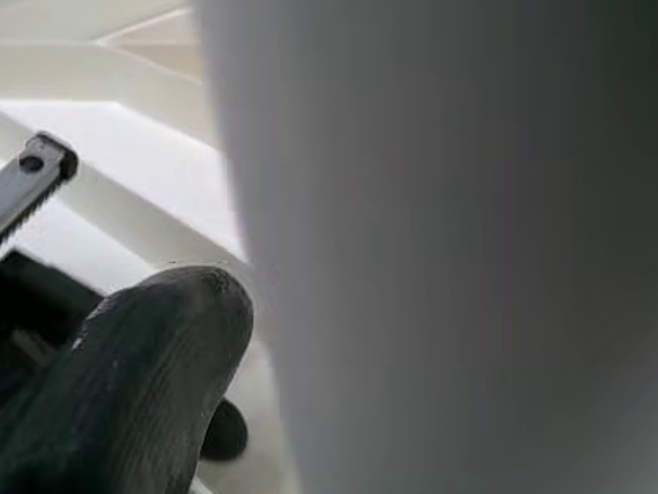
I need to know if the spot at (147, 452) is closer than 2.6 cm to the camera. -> No
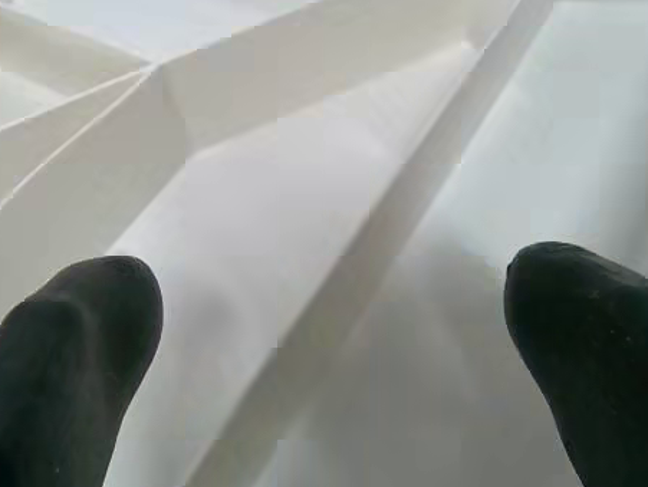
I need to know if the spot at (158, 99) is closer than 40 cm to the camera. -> Yes
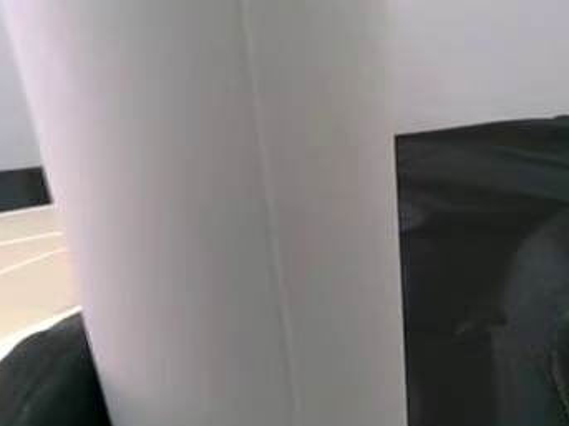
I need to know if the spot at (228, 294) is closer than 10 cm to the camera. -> Yes
